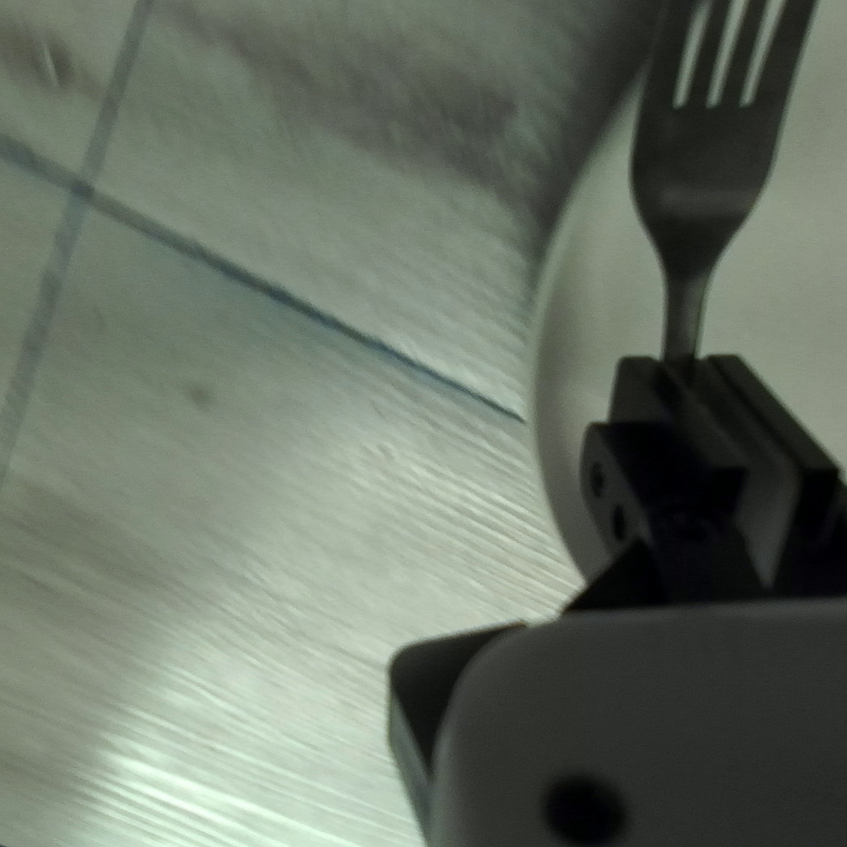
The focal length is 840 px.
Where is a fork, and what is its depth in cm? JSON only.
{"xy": [725, 45], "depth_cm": 13.0}
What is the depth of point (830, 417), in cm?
22.7
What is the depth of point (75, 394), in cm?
25.3
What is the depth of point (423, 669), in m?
0.105
